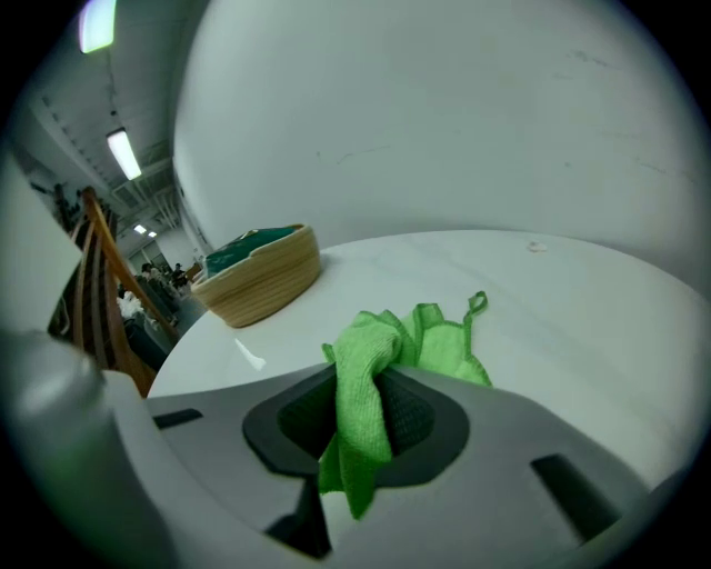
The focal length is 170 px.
Q1. Compute the depth of point 204,275 in camera coordinates. Give it in cm.
A1. roughly 20.0cm

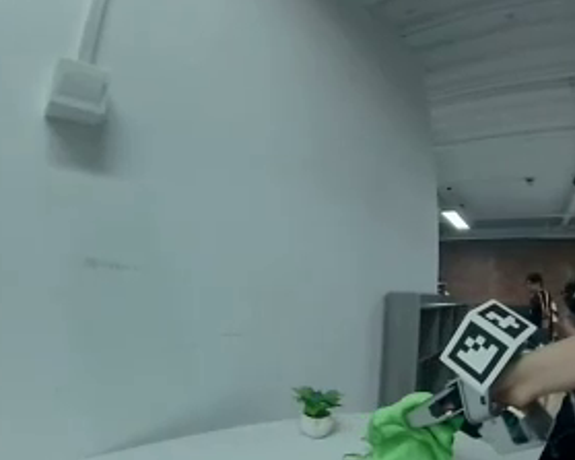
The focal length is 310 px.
Q2. Compute the depth of point 328,269 in camera coordinates. Give it in cm.
A2. roughly 91.7cm

